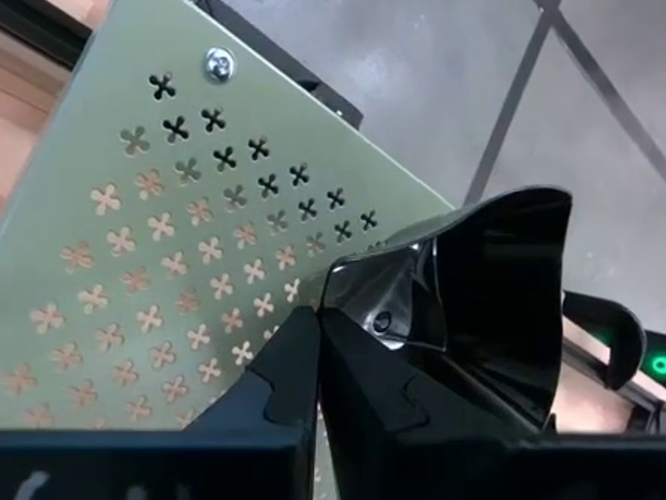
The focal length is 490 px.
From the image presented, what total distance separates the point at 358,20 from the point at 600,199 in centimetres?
150.5

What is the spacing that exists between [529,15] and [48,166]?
2069mm

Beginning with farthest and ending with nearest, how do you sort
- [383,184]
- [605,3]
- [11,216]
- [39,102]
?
[605,3], [39,102], [383,184], [11,216]

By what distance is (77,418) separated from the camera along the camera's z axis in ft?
0.379

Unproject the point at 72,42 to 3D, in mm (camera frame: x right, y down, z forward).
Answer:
(-130, -104, 227)

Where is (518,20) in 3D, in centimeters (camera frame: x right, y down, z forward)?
(65.6, -82.1, 180.5)

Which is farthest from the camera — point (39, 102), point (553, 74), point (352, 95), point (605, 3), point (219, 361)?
point (605, 3)

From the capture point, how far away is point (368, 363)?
0.258 feet

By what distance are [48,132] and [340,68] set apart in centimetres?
135.2

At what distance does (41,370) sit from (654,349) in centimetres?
230.9

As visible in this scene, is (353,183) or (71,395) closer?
(71,395)

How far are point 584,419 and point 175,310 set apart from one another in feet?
2.002

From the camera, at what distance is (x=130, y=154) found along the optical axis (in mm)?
116

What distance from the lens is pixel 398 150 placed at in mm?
1537

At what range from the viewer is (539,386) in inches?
5.71

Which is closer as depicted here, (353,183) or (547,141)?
(353,183)

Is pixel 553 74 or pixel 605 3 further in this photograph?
pixel 605 3

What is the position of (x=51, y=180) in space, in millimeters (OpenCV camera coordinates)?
(-65, -16, 106)

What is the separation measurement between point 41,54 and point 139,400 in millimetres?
192

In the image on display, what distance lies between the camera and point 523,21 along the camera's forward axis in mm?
1817

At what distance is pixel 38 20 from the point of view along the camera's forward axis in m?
0.218

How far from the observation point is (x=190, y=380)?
0.134 m

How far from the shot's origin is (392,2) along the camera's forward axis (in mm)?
1452
